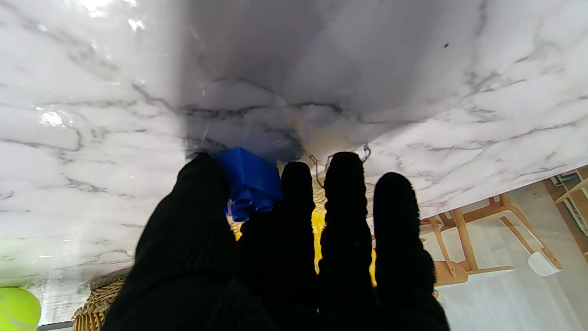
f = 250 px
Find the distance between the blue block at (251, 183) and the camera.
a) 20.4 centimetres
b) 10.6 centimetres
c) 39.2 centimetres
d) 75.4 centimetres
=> b
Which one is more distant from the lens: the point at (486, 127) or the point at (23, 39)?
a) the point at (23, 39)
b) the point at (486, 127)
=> b
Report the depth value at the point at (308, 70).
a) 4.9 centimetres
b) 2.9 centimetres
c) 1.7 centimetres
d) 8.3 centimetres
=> d
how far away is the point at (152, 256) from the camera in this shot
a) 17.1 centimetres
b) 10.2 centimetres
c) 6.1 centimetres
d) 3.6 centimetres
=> c
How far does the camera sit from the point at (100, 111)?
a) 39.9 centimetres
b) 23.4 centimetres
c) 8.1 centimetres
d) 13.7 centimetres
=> c
